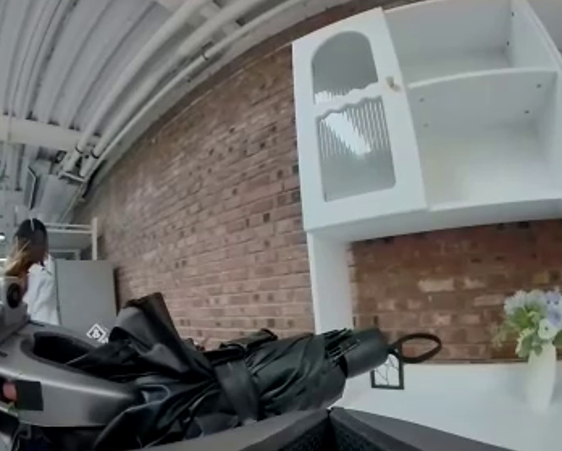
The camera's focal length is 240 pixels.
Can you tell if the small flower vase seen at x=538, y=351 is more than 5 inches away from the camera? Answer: yes
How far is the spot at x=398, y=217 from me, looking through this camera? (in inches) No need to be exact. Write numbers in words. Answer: twenty inches
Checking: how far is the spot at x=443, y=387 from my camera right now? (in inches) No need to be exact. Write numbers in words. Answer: twenty inches
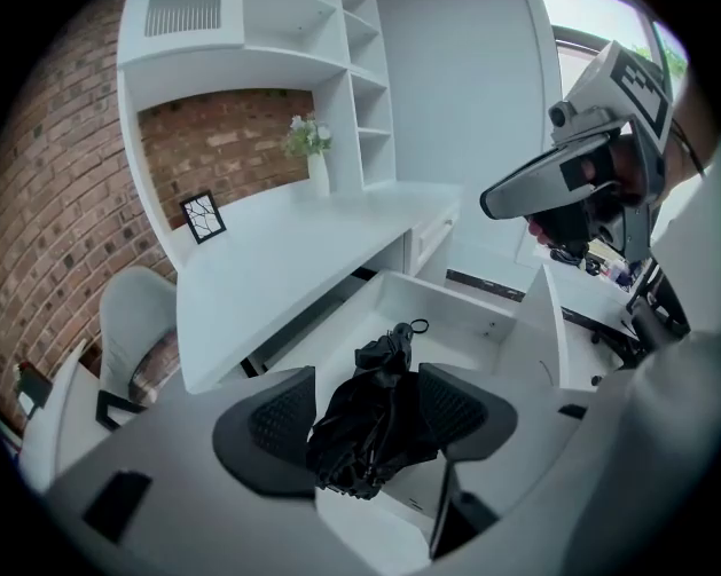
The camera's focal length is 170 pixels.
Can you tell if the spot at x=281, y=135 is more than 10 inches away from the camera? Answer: yes
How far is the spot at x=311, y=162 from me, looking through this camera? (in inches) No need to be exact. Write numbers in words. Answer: twenty-two inches
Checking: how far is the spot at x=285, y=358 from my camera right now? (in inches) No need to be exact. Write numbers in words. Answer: ten inches
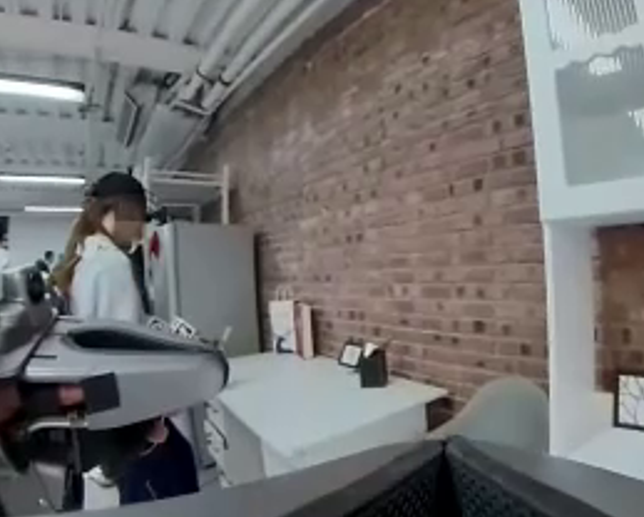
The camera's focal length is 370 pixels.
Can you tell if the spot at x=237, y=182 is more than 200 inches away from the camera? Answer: no
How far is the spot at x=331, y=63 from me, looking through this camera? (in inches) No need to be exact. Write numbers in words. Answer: seventy-two inches
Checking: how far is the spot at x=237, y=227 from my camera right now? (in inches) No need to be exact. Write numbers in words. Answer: ninety-eight inches
